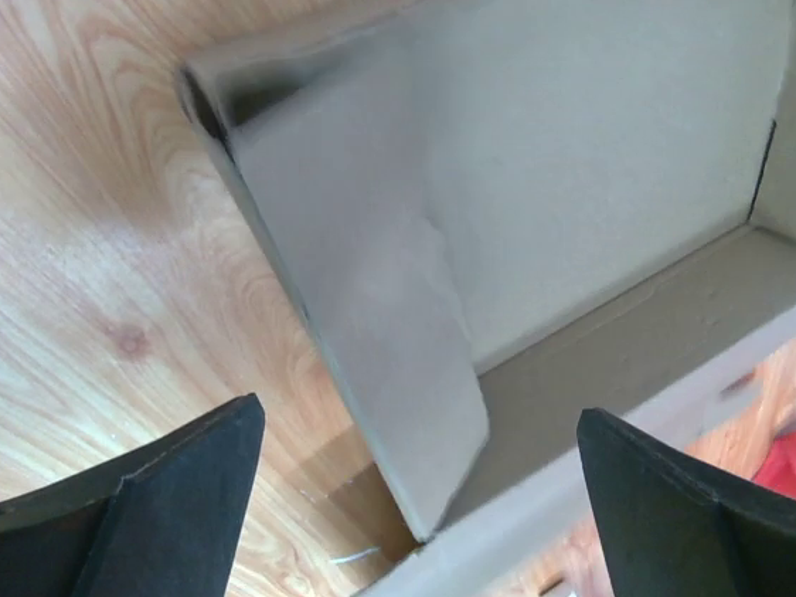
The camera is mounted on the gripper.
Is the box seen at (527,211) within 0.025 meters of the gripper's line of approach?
no
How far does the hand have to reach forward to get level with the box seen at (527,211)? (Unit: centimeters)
11.6 centimeters forward.
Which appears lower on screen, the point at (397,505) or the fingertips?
The point at (397,505).
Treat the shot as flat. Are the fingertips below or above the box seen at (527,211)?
Below.
